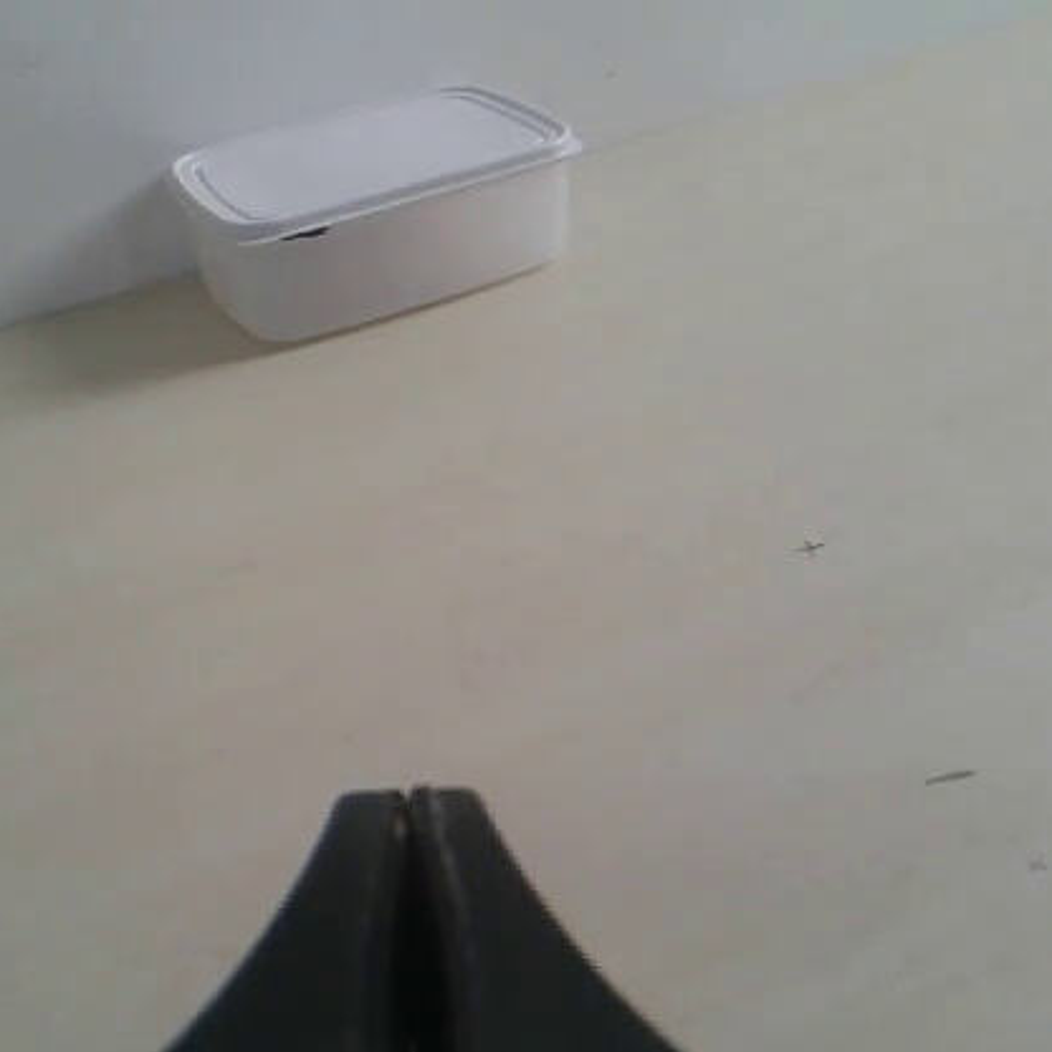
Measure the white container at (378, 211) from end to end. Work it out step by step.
Physical size ≈ 18.8 cm
Opposite edges: (198, 260), (574, 158)
Size in pixels = √((574 - 198)² + (260 - 158)²) = 390 px
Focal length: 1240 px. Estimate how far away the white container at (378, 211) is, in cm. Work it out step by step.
Distance from the camera = focal length × physical size / size in pixels = 1240 × 18.8 / 390 = 59.8 cm
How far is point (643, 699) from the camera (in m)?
0.374
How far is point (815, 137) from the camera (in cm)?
72.2
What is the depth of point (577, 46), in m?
0.708
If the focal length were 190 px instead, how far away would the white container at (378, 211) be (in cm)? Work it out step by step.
Distance from the camera = focal length × physical size / size in pixels = 190 × 18.8 / 390 = 9.2 cm
